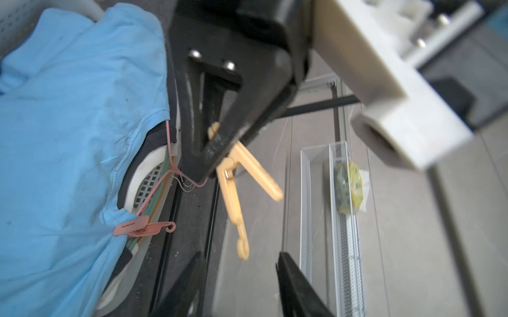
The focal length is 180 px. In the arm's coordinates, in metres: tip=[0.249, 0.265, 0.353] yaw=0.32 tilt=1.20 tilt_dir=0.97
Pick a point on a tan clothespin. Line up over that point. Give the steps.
Tan clothespin: pixel (239, 157)
Going straight down, the gripper lands at: (73, 222)
Offset right in the image ≈ -0.001 m
Offset up in the image ≈ 0.052 m
Image right, in the arm's axes = (cos(yaw), sin(yaw)) = (cos(0.32), sin(0.32)) = (0.949, 0.315)
Image up, in the arm's axes = (-sin(yaw), cos(yaw)) = (-0.315, 0.949)
Move = offset right × image right + offset up × image up = -0.001 × (0.949, 0.315) + 0.052 × (-0.315, 0.949) = (-0.017, 0.049) m
Goal = tip + move = (0.249, 0.265) + (-0.017, 0.049) = (0.232, 0.314) m
Length of the move = √((-0.017)² + 0.049²) = 0.052 m
Already lined up (within 0.02 m)? 0.052 ≥ 0.02, so no
